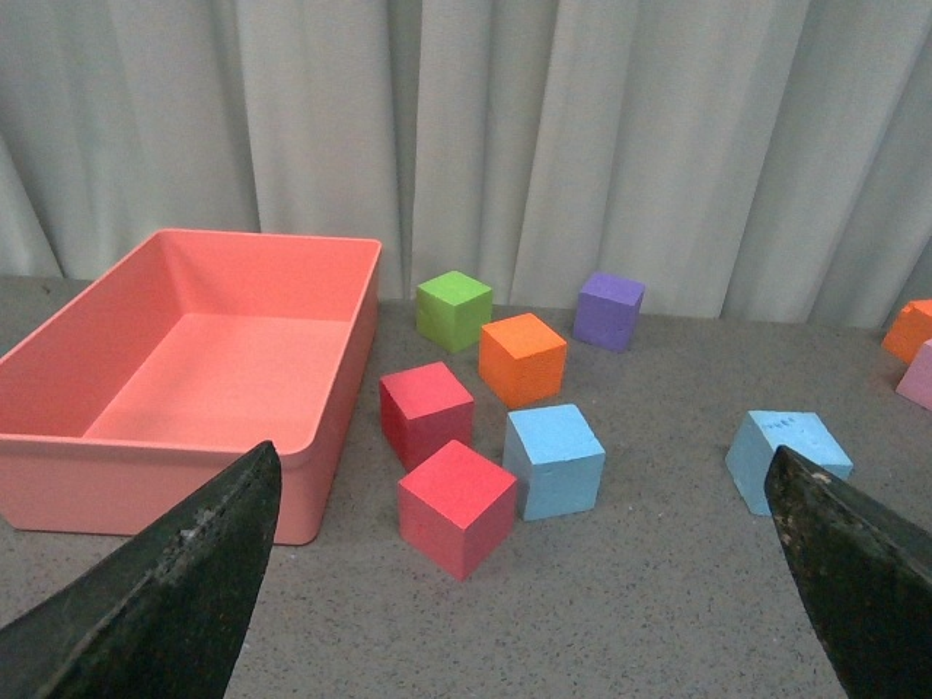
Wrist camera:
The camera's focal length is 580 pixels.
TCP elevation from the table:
0.282 m
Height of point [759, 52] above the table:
0.301 m
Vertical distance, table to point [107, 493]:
0.052 m
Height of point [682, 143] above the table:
0.210 m
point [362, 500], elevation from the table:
0.000 m
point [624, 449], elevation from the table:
0.000 m
